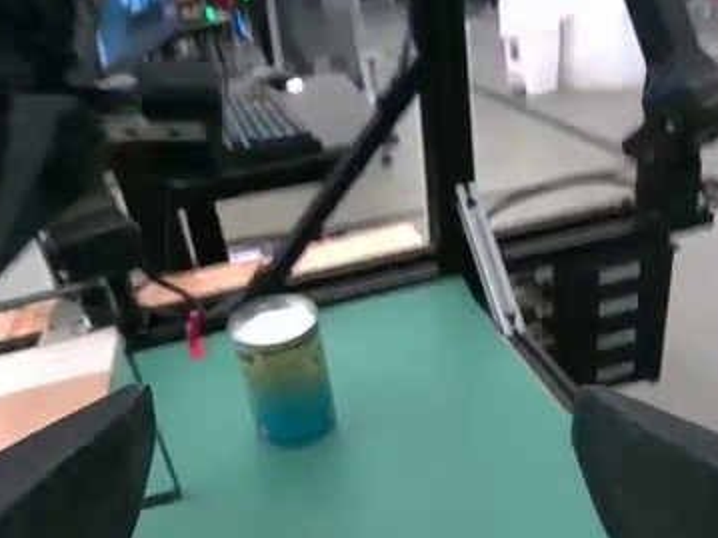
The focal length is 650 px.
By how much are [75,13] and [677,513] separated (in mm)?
293

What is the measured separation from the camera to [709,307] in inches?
90.07

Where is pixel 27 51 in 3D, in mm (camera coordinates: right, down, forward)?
(-145, -95, 275)

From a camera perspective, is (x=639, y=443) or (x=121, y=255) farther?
(x=121, y=255)

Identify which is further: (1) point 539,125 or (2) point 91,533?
(1) point 539,125

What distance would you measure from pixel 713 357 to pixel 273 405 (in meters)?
1.937

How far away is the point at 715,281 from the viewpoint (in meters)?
2.428

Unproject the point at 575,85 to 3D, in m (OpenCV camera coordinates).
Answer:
(1.449, -1.241, 4.580)

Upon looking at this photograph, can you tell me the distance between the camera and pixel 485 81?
4.925 meters

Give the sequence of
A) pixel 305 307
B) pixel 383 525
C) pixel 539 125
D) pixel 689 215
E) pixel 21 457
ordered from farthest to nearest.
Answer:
pixel 539 125
pixel 689 215
pixel 305 307
pixel 383 525
pixel 21 457

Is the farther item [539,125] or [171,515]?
[539,125]

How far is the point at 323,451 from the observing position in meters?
0.483

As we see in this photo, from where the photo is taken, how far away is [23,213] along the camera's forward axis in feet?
0.845

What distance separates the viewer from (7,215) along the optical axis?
252 millimetres

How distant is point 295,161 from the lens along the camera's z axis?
0.990 m

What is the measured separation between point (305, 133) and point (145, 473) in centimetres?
92.9

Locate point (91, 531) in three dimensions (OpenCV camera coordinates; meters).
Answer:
(-0.034, 0.034, 0.079)

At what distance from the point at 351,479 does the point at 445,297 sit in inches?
10.22

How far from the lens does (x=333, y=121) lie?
1.092 metres

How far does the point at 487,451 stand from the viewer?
466 mm

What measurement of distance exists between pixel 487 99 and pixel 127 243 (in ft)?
14.633

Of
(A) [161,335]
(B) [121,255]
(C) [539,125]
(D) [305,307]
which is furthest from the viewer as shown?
(C) [539,125]

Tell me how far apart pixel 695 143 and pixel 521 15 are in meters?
4.087
